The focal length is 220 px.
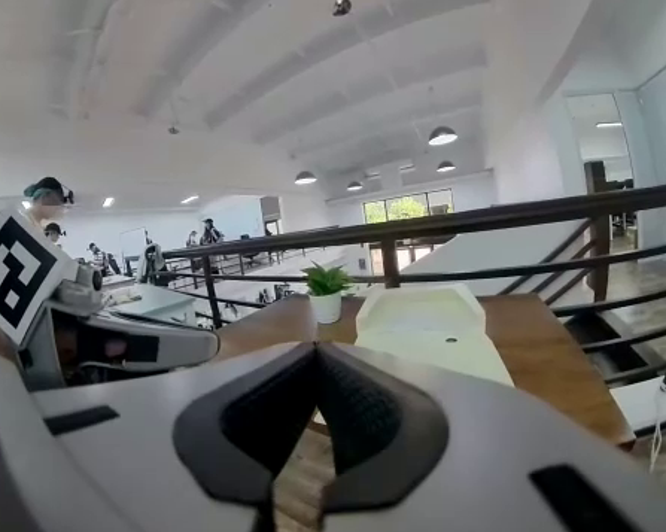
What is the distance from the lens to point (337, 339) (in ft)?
2.032

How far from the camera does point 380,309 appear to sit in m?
0.708

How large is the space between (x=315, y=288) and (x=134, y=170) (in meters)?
4.851

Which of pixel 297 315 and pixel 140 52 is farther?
pixel 140 52

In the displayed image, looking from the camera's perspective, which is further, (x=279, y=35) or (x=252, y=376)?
(x=279, y=35)

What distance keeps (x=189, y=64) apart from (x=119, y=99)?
1413 millimetres

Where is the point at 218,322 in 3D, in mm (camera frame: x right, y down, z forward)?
(-964, 504, 1783)

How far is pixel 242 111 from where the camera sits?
3.424 m

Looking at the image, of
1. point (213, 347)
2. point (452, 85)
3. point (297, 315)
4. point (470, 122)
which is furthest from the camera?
point (470, 122)

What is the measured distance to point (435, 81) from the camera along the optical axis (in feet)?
10.079

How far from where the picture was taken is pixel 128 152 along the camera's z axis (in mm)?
2962

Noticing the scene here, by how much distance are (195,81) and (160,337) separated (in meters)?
4.136

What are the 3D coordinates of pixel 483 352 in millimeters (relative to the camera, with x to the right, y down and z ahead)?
(317, 189, 430)

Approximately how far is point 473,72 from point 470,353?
15.527ft

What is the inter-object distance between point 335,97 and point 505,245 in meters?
3.721

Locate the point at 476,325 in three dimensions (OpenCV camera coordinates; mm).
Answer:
(350, 153, 512)

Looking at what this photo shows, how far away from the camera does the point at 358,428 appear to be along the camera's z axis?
0.265ft

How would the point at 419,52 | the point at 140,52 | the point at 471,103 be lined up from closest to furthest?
the point at 140,52
the point at 419,52
the point at 471,103

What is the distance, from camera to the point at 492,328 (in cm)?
51.6

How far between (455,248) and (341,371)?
230.4 cm

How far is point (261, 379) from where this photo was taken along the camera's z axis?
0.075 metres

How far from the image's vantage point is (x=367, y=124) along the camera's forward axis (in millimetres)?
4386
